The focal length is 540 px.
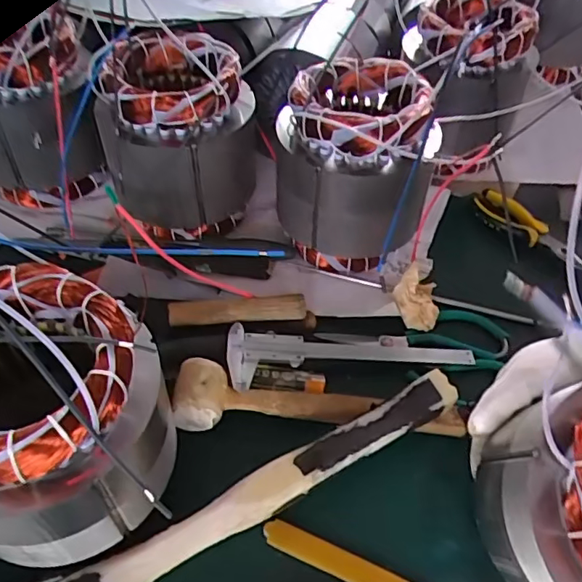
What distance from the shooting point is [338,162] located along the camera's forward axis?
0.49 metres

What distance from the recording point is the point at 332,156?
0.49 meters

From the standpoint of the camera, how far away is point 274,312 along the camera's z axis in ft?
1.70

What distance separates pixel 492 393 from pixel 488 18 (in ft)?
1.56

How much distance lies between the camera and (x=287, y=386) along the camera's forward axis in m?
0.49

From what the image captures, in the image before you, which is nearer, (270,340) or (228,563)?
(228,563)

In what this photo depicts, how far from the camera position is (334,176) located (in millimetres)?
477

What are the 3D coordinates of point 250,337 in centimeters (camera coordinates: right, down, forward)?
(-3.7, 4.3, 49.5)

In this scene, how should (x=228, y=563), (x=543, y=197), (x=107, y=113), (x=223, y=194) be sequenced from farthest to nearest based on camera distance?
(x=543, y=197), (x=223, y=194), (x=107, y=113), (x=228, y=563)

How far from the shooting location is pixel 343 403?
0.47 meters

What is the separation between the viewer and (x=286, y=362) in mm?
491

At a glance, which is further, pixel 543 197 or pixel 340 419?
pixel 543 197

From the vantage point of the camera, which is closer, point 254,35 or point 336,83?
point 336,83

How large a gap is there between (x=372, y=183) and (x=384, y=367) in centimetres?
16.7

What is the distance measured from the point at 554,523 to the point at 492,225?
15.68 inches

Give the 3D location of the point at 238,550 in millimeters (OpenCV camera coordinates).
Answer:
(-39, 194, 406)

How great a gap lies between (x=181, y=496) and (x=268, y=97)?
1.464ft

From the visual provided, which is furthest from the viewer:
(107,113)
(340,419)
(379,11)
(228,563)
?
(379,11)

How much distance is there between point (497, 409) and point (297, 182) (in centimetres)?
26.6

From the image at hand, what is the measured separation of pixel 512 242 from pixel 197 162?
364 millimetres

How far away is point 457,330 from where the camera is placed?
1.777 feet

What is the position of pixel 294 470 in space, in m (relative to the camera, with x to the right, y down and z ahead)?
(0.003, 0.134, 0.406)

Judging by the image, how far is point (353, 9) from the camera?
28.77 inches
